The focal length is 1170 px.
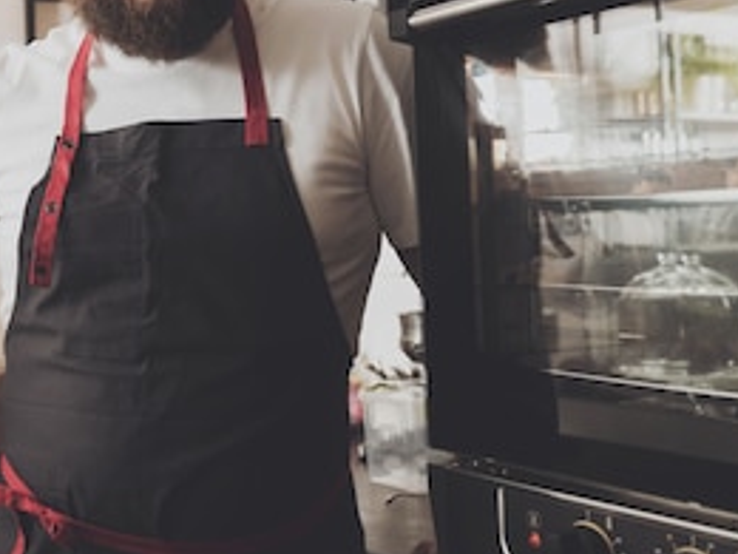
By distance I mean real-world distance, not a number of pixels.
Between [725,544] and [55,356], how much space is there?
766 mm

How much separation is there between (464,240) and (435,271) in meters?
0.05

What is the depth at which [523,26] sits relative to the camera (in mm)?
1355

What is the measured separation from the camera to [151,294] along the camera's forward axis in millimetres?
1371

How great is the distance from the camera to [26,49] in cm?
160

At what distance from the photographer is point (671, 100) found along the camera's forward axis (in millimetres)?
1301

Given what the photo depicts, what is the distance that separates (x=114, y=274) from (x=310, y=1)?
1.55 feet

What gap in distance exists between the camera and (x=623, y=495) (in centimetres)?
126

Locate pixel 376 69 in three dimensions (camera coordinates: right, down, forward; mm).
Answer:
(7, -268, 1523)

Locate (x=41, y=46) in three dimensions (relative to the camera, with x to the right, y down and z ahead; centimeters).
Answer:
(-46, -33, 159)

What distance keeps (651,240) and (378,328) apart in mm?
1431

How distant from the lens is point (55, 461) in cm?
139

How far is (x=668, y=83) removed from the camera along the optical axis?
1.29 metres

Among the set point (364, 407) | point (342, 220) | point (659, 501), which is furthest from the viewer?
point (364, 407)

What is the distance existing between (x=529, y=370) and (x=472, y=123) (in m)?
0.30

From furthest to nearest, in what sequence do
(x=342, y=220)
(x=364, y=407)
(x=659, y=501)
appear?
(x=364, y=407), (x=342, y=220), (x=659, y=501)

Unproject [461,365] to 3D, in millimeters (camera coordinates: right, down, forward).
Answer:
(107, 105, 1459)

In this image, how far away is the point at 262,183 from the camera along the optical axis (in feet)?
4.66

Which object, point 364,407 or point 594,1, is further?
point 364,407

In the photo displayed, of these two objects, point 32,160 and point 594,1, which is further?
point 32,160

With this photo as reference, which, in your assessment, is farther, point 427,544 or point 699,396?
point 427,544

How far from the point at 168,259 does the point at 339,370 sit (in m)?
0.27

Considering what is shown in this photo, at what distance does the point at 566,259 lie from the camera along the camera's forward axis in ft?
4.66
